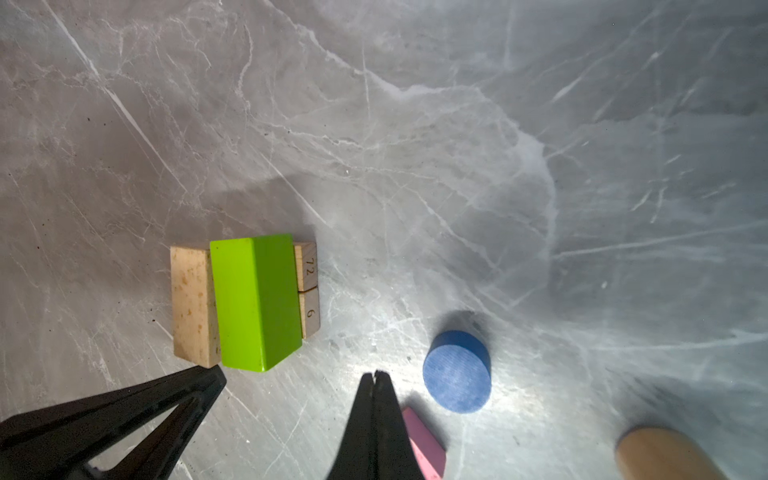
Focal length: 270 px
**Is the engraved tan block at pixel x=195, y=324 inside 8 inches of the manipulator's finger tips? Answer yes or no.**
yes

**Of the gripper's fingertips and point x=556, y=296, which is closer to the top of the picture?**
point x=556, y=296

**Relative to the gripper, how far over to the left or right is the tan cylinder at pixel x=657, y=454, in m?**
right by 0.103

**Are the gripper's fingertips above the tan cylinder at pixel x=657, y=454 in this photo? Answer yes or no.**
yes

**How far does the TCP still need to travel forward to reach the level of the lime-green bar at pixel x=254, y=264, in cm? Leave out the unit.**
4.5

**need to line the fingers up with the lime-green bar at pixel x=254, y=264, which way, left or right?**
left

